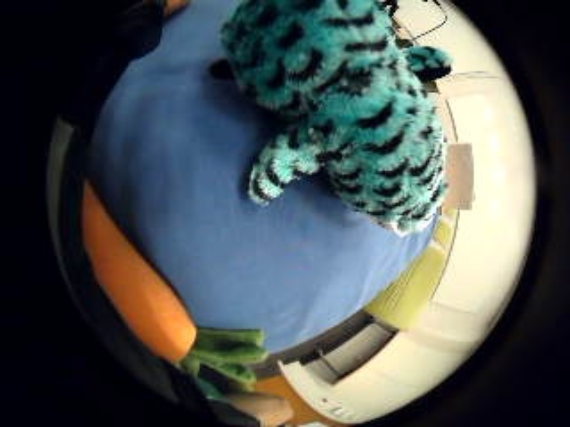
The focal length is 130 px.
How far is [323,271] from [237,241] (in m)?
0.067

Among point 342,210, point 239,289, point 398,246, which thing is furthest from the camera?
point 398,246

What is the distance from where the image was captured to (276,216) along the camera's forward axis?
7.3 centimetres

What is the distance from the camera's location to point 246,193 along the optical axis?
0.065 metres

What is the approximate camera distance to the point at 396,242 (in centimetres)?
14.7

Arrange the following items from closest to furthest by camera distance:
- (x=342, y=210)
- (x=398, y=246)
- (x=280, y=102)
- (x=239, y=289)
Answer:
(x=280, y=102) → (x=239, y=289) → (x=342, y=210) → (x=398, y=246)

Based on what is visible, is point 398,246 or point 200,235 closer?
point 200,235

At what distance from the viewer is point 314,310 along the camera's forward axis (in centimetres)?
9.8

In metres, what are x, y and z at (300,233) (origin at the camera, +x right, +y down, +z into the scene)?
(0.007, 0.017, 0.080)

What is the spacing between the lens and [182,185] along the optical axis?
5.0 centimetres

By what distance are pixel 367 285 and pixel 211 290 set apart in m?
0.161

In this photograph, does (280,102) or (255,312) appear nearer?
(280,102)

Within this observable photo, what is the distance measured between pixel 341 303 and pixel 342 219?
0.305 ft

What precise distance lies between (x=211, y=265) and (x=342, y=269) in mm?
99

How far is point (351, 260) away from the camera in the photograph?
10.7 cm

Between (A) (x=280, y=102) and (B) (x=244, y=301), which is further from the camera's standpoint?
(B) (x=244, y=301)

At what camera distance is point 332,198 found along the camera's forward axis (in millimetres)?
89

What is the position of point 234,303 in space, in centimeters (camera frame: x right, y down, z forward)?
(-3.4, 6.0, 6.7)

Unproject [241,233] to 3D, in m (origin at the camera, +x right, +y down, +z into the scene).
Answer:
(-0.024, 0.015, 0.066)

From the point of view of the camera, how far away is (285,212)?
0.075 m

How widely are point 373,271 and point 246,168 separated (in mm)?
164

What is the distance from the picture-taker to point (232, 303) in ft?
0.219

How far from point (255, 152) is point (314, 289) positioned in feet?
0.338
